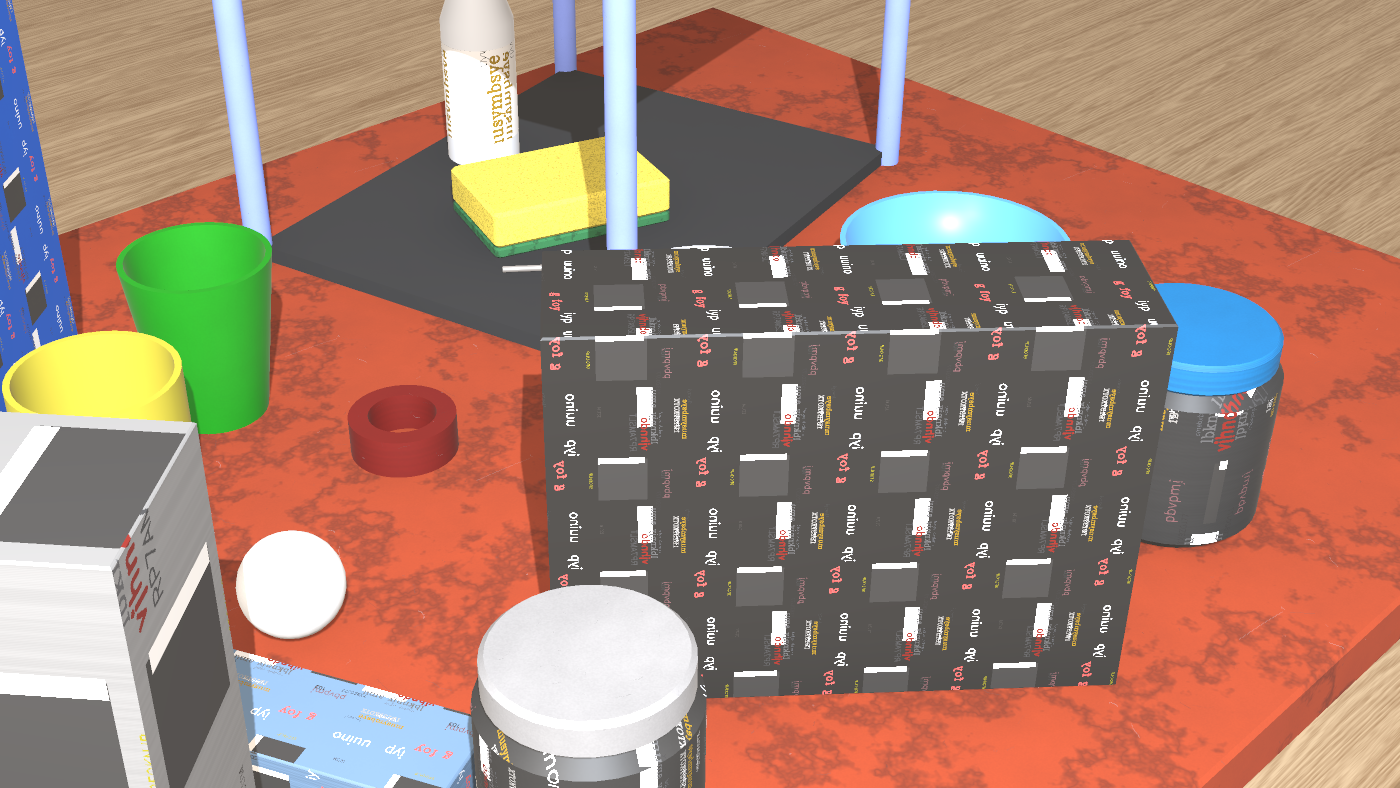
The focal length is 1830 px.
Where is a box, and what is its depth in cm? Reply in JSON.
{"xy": [860, 454], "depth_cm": 66.1}
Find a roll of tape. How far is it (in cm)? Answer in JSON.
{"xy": [403, 446], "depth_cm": 83.6}
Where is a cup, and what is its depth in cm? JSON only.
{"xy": [207, 318], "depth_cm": 83.2}
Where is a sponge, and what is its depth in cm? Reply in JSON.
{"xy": [548, 197], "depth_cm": 101.1}
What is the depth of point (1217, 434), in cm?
76.8
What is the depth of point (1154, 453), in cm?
66.9
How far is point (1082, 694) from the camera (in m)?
0.725
